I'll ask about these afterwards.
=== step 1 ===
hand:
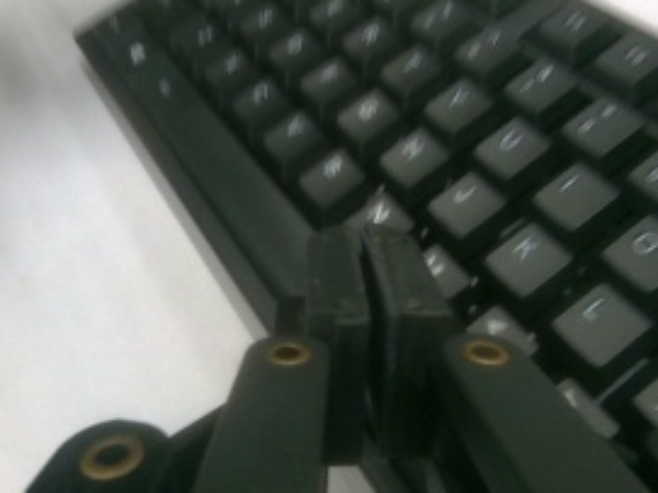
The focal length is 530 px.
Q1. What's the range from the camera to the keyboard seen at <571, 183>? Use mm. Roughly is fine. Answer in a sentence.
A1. Relative to the camera, the keyboard seen at <571, 183> sits at a depth of 121 mm.

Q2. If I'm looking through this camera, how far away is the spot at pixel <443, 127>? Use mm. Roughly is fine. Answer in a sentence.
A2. Relative to the camera, the spot at pixel <443, 127> sits at a depth of 136 mm.

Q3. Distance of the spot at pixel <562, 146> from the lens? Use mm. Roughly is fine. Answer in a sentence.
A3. Relative to the camera, the spot at pixel <562, 146> sits at a depth of 131 mm.

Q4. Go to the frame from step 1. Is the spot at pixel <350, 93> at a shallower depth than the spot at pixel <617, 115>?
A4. nope

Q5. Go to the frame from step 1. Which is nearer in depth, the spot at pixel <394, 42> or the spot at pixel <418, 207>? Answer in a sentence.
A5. Comparing how far the spot at pixel <394, 42> and the spot at pixel <418, 207> are from the camera, the nearer is the spot at pixel <418, 207>.

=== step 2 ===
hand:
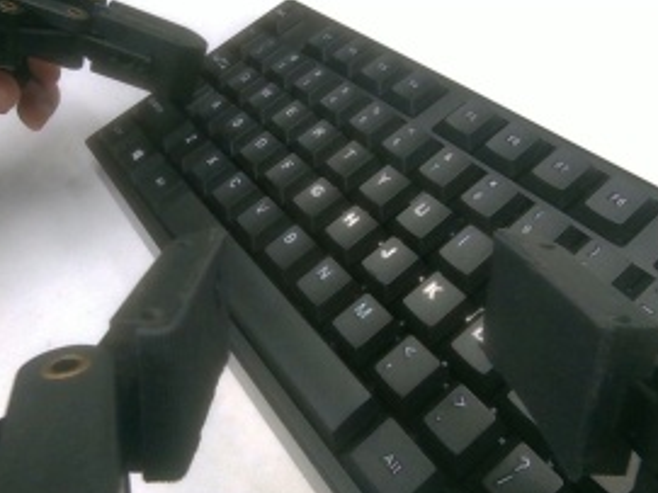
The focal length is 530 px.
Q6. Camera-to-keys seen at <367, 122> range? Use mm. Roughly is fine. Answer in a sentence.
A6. The estimated depth of the keys seen at <367, 122> from the camera is 199 mm.

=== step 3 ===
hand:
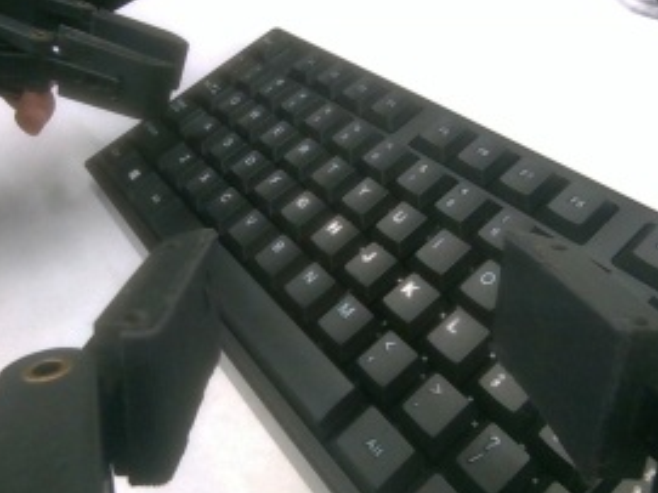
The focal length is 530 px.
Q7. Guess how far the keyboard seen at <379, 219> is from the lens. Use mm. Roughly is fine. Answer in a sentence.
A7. Looking through the camera, the keyboard seen at <379, 219> is about 191 mm away.

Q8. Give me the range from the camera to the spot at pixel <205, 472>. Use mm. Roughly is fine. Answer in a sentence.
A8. Relative to the camera, the spot at pixel <205, 472> sits at a depth of 169 mm.

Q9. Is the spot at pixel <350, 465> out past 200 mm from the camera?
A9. nope

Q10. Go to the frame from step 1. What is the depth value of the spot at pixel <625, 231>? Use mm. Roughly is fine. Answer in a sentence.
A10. The image puts the spot at pixel <625, 231> at a depth of 115 mm.

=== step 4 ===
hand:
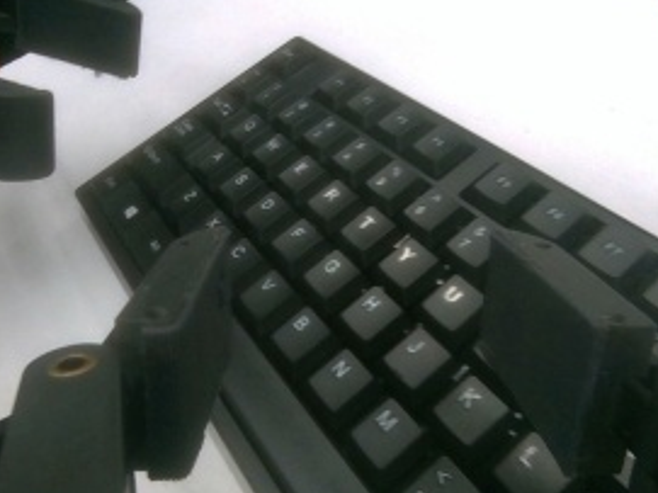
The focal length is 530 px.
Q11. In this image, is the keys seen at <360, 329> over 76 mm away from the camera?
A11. yep

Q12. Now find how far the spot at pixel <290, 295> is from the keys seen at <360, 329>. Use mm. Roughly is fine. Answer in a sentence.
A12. The spot at pixel <290, 295> lies at a distance from the keys seen at <360, 329> of about 26 mm.

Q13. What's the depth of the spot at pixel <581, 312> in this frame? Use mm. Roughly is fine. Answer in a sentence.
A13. As far as I can tell, the spot at pixel <581, 312> is 73 mm from the camera.

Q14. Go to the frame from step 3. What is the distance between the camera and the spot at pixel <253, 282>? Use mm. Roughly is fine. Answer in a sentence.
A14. The distance from the camera to the spot at pixel <253, 282> is 186 mm.

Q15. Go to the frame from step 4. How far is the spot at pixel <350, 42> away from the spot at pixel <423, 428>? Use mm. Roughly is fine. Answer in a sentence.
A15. A straight line from the spot at pixel <350, 42> to the spot at pixel <423, 428> would be 205 mm long.

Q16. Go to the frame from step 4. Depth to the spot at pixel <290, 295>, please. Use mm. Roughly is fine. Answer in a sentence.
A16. Measured from the camera, the spot at pixel <290, 295> is 165 mm away.

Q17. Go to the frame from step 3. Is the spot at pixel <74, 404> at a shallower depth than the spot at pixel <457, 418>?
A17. yep

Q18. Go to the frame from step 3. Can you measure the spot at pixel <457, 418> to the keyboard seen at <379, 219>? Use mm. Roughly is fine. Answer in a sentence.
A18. The spot at pixel <457, 418> and the keyboard seen at <379, 219> sit about 76 mm from each other.

